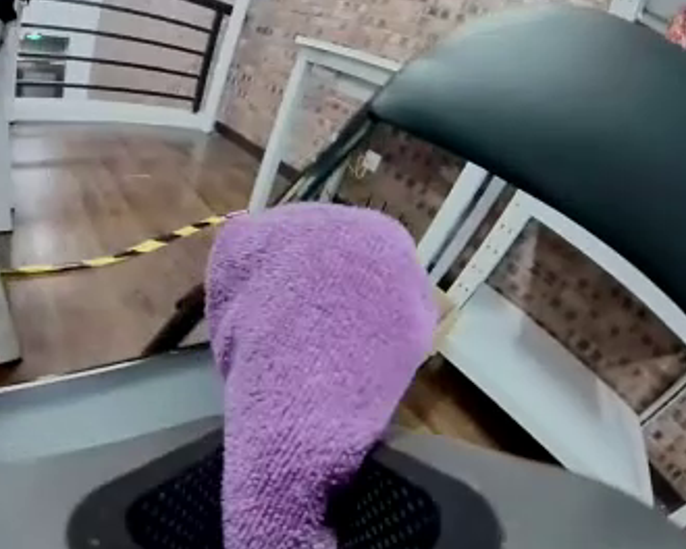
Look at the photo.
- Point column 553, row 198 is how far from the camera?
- Approximately 17.9 centimeters
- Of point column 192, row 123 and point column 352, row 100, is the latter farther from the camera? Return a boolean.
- False
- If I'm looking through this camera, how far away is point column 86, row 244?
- Approximately 75.4 centimeters
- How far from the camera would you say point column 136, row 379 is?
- Approximately 19.0 centimeters
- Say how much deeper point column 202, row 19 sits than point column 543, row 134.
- Approximately 153.6 centimeters
